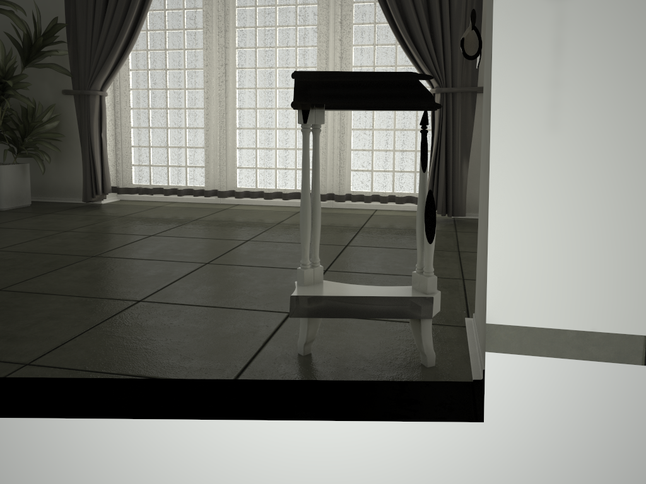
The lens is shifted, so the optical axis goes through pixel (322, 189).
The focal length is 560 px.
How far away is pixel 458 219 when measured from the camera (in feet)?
13.5

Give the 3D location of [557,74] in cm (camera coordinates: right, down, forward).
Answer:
(74, -36, 175)

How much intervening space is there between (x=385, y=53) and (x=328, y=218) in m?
1.32

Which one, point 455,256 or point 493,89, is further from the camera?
point 455,256

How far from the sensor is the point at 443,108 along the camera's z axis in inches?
151

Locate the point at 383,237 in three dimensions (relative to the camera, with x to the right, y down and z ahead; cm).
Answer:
(37, 29, 338)

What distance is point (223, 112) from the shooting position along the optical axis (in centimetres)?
442

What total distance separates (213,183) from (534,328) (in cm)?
320

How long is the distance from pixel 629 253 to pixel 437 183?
7.12ft

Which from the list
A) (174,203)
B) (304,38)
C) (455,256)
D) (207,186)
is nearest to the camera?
(455,256)

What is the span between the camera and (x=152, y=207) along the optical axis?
4.64 metres

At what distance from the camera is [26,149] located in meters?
4.46

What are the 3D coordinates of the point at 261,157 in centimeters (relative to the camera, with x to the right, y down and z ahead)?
(-49, -26, 448)

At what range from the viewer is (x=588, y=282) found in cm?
180

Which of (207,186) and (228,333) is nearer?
(228,333)

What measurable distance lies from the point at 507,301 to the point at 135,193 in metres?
3.61

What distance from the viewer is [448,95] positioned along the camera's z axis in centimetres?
388

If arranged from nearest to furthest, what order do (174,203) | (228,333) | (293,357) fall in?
(293,357) < (228,333) < (174,203)

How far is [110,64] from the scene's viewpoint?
172 inches

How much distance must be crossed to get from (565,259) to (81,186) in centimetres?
421

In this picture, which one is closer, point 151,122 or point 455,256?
point 455,256

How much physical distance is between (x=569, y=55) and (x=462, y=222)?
92.9 inches

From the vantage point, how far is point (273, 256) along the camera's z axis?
9.37 feet
